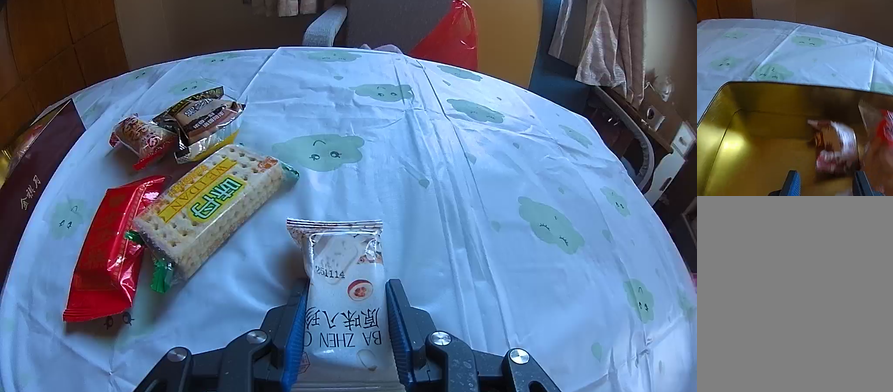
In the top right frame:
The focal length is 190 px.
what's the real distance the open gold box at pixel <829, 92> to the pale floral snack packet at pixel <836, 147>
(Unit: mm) 62 millimeters
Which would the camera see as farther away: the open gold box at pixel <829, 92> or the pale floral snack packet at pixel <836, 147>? the open gold box
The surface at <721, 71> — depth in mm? 331 millimeters
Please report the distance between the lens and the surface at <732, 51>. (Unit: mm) 378 millimeters
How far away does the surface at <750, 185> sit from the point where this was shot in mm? 183 millimeters
